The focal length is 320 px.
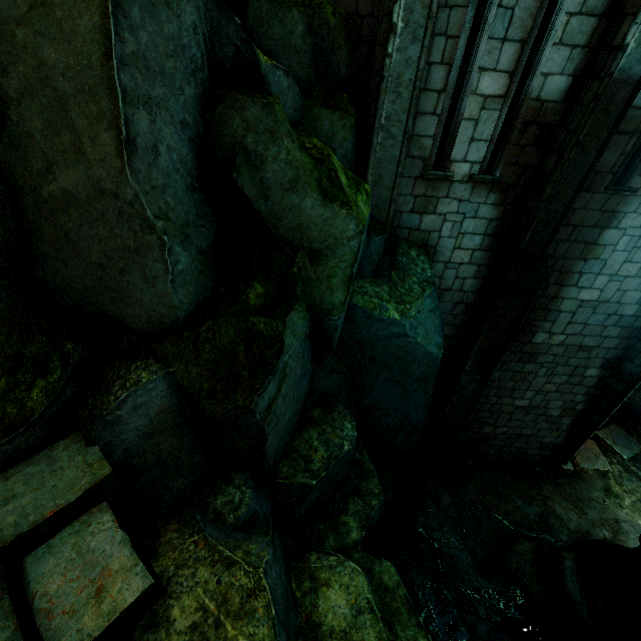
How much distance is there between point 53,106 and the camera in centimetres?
237

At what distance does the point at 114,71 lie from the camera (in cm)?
227

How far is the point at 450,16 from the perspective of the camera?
4.55 metres

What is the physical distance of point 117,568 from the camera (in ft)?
7.84

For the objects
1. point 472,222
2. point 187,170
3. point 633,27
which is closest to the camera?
point 187,170

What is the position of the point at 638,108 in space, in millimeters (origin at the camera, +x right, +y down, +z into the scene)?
(5128, -3416, 5168)

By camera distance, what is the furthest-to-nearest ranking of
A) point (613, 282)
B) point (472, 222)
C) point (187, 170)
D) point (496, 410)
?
point (496, 410)
point (613, 282)
point (472, 222)
point (187, 170)

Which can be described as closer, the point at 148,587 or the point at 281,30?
the point at 148,587

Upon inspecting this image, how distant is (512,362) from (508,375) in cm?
48

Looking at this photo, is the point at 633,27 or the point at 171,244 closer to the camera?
the point at 171,244

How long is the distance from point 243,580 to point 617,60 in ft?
24.9

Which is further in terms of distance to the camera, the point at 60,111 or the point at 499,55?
the point at 499,55

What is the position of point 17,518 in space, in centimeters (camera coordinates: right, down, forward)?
(-228, 149, 241)

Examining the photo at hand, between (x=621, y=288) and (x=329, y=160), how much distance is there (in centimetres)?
754

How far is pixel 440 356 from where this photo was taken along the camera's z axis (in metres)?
6.21

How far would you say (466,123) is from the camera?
5387 mm

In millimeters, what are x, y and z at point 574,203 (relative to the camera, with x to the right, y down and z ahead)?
(4453, -2046, 5621)

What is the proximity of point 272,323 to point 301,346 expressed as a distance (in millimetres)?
533

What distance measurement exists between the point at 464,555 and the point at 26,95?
1193cm

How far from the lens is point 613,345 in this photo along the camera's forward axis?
8141mm

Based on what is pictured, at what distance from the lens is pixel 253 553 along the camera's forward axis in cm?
302

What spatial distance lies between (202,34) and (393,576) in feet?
21.9

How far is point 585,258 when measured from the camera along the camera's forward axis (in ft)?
22.5
